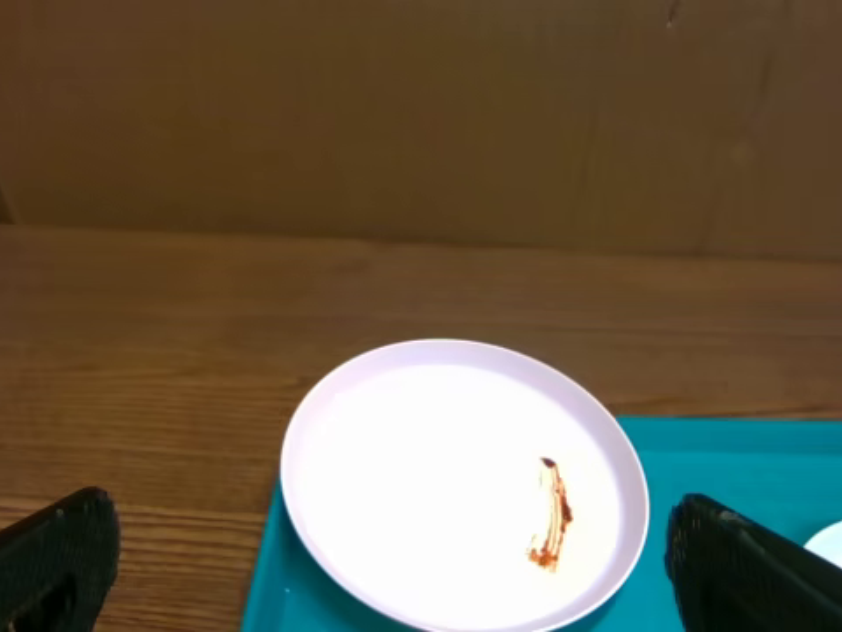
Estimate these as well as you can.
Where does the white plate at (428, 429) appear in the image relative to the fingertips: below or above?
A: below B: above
B

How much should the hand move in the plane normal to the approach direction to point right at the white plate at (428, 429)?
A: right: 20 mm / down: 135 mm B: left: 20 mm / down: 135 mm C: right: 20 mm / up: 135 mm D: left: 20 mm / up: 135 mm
A

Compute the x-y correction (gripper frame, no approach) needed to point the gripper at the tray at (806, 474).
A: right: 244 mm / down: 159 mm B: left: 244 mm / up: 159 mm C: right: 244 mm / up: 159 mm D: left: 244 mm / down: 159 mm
A

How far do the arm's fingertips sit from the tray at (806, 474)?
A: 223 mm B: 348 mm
B

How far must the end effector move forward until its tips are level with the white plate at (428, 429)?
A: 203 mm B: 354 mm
A

